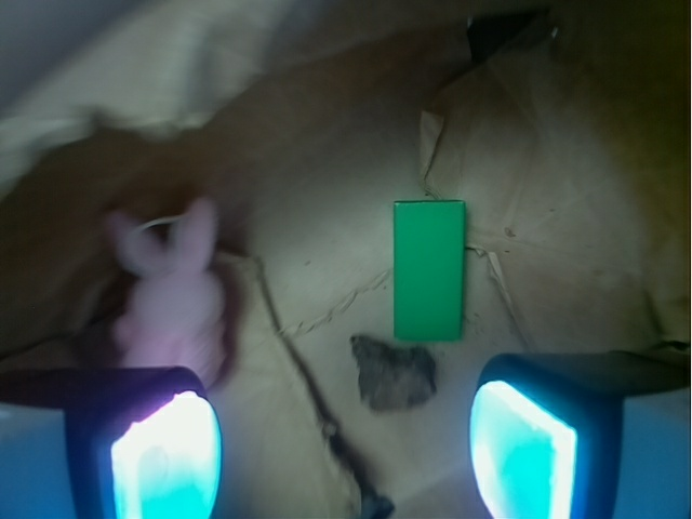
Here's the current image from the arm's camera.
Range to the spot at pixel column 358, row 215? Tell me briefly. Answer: Looks like 0.172 metres.
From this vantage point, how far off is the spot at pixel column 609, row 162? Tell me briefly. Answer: About 0.143 metres.
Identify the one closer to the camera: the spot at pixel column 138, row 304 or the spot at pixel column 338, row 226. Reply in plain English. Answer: The spot at pixel column 138, row 304, by the look of it.
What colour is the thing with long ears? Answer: The thing with long ears is pink.
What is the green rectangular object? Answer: It looks like a plain green block.
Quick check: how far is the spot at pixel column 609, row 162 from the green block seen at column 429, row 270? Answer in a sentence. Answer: I get 0.090 metres.
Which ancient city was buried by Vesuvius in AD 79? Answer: Pompeii was buried when Vesuvius erupted in AD 79.
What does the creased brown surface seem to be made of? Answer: It seems to be made of brown paper.
